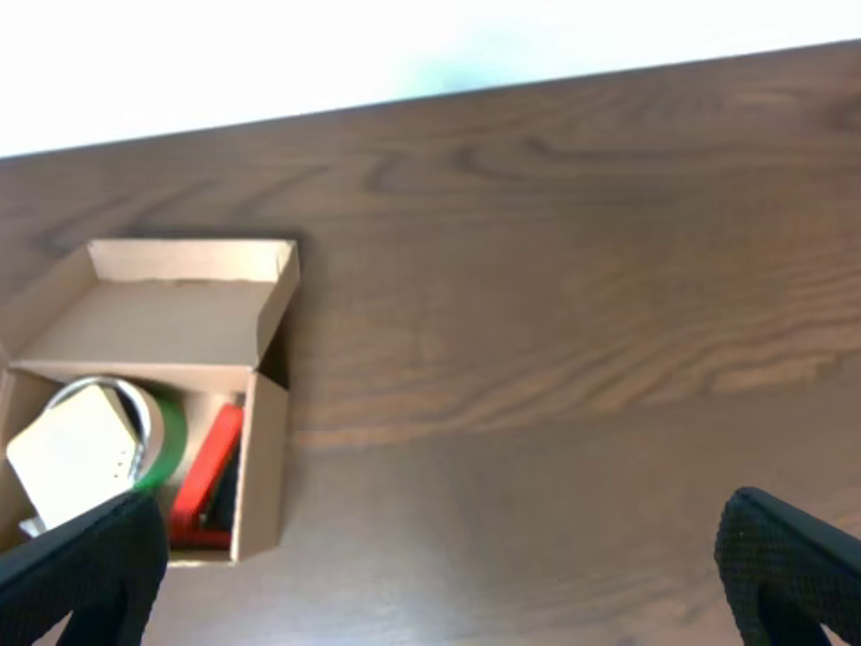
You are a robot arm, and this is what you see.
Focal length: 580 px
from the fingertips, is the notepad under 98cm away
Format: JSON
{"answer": true}
